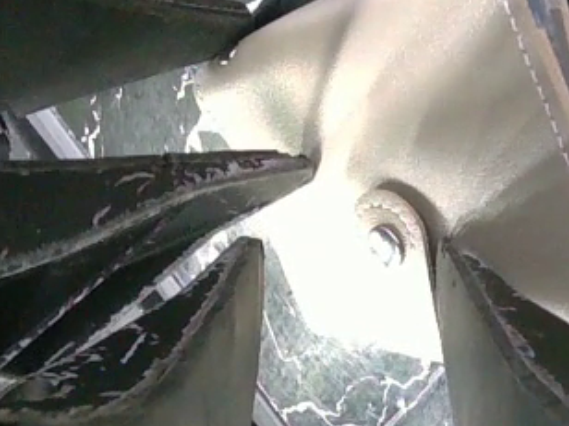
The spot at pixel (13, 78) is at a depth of 17 cm.
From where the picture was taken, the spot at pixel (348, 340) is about 21 cm away.
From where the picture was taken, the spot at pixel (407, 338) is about 17 cm away.
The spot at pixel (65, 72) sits 17 cm from the camera.
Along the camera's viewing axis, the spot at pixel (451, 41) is 12 cm out.
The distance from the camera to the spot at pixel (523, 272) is 13 cm.
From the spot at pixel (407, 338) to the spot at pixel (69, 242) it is 9 cm.
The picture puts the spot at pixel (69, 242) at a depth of 12 cm.
